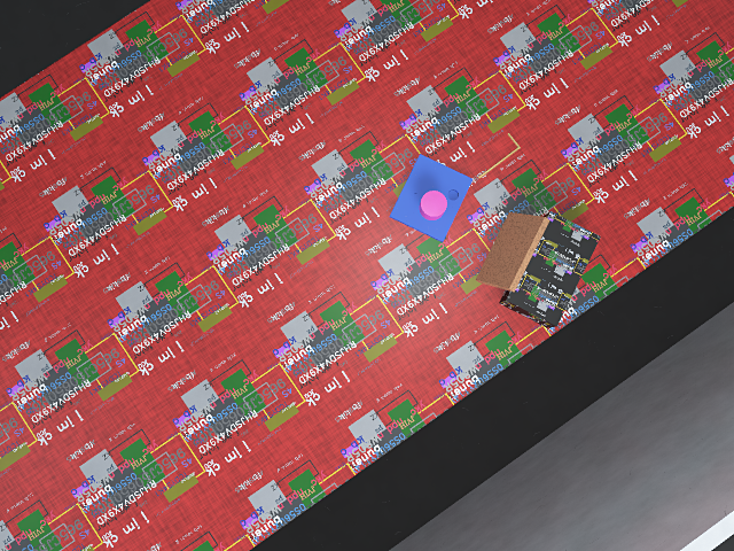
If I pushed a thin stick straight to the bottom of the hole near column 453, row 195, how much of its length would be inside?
about 0.6 cm
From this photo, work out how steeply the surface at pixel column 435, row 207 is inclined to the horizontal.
about 0 degrees
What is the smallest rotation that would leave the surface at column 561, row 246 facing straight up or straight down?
about 0 degrees
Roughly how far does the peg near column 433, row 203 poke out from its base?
about 3.0 cm
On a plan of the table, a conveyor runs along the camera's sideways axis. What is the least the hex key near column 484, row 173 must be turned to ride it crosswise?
about 50 degrees
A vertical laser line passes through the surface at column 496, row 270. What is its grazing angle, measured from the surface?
about 32 degrees
